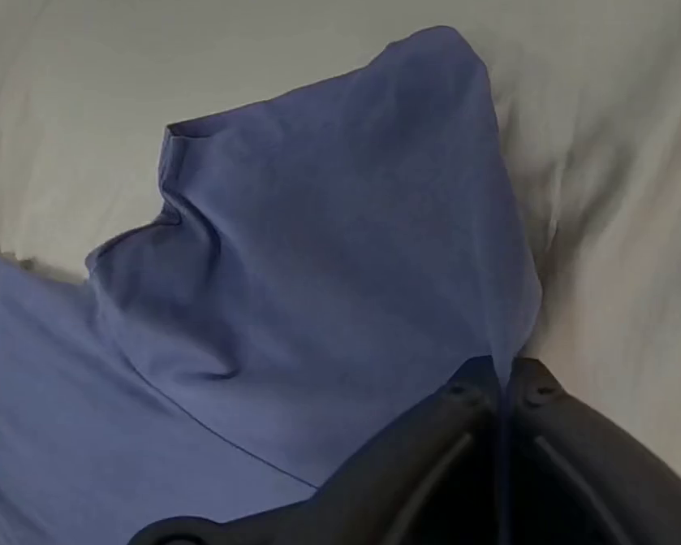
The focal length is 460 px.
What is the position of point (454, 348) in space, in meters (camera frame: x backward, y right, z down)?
(-0.159, 0.038, 0.027)

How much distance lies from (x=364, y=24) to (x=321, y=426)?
18.6 cm

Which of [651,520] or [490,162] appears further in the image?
[490,162]

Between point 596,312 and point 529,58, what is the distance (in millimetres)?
115

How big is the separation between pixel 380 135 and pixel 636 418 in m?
0.145

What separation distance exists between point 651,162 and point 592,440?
127 millimetres

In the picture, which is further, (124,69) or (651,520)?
(124,69)

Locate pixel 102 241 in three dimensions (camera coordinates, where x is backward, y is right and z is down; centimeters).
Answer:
(-23.9, -13.1, -1.0)

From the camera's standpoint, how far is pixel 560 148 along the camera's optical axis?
0.160m

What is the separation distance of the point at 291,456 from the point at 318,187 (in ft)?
0.346

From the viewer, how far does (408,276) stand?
0.170 metres

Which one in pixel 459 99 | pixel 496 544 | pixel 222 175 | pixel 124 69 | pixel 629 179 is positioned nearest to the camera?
pixel 496 544

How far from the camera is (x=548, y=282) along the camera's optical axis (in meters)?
0.149

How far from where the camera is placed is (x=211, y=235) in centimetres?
20.4

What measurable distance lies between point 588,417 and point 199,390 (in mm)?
155

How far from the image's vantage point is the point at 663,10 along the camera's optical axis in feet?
0.504

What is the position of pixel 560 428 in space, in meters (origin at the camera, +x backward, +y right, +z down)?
(-0.076, 0.037, 0.030)

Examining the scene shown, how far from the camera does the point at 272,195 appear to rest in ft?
0.640

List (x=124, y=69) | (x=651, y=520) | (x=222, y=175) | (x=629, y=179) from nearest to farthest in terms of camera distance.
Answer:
1. (x=651, y=520)
2. (x=629, y=179)
3. (x=222, y=175)
4. (x=124, y=69)

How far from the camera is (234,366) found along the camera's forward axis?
0.615ft

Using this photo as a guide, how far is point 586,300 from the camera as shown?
0.143 m

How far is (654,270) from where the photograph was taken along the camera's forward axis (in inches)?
5.36
